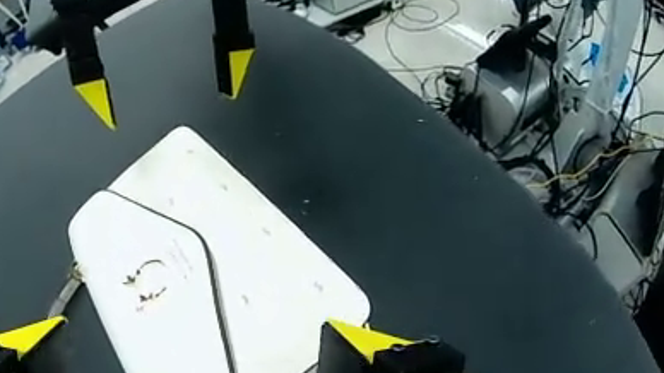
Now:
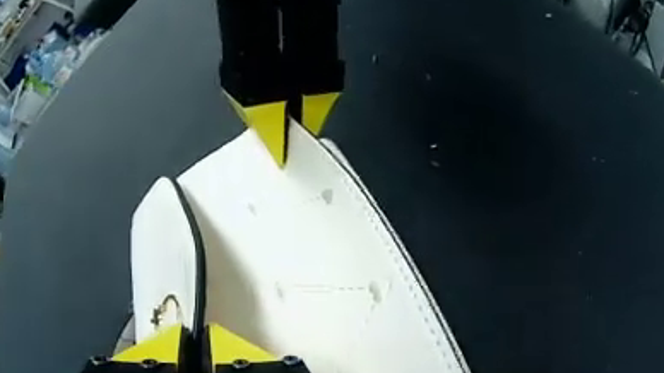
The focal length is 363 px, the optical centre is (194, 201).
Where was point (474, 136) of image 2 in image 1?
[338, 198]
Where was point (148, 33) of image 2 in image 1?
hidden
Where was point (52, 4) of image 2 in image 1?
out of view
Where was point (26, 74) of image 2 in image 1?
out of view
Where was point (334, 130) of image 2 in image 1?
hidden
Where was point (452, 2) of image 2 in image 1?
[348, 99]
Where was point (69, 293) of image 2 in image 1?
out of view
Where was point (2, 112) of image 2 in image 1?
out of view
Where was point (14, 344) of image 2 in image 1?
out of view
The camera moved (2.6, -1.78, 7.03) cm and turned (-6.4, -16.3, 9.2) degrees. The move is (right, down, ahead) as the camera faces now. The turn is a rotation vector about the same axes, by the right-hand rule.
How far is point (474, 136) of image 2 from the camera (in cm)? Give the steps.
Match in image 1: (338, 198)
Lens distortion: too large to triangulate
Estimated depth ~ 14.4 cm
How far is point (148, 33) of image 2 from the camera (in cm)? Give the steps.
Match in image 1: hidden, so can't triangulate
Estimated depth ~ 47.5 cm
